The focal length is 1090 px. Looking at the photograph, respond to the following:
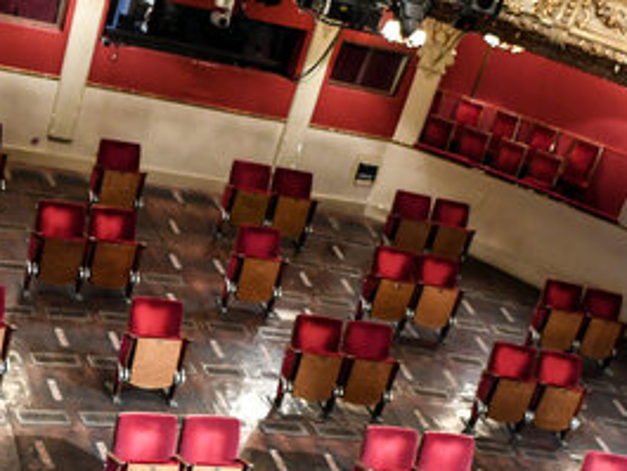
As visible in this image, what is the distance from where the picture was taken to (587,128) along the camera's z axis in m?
12.1

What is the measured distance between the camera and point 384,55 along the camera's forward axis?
11.9 m

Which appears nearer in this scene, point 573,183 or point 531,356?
point 531,356

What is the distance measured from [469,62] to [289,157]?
2.25 meters

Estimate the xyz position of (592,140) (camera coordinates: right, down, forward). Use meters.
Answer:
(2.79, -0.98, 11.94)

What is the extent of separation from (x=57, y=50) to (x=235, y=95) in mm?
1959

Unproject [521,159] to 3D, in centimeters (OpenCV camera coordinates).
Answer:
(206, -78, 1173)

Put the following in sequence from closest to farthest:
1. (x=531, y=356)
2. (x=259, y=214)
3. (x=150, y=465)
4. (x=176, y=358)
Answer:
(x=150, y=465)
(x=176, y=358)
(x=531, y=356)
(x=259, y=214)

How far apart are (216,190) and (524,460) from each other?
450cm

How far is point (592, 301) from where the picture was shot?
405 inches

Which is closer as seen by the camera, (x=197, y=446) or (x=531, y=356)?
(x=197, y=446)

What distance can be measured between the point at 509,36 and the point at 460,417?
340 cm

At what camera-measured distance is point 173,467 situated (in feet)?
19.8

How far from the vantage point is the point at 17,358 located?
726cm

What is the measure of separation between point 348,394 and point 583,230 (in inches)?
177

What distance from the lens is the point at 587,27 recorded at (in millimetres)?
9513

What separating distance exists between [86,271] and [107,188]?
1396 mm

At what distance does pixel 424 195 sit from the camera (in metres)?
11.9

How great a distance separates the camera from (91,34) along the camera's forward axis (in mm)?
10515

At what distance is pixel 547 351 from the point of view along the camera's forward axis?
900 cm

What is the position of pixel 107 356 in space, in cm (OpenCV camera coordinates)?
(-147, 87, 766)

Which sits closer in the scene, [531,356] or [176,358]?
[176,358]

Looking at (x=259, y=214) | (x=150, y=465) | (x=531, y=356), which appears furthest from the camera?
(x=259, y=214)
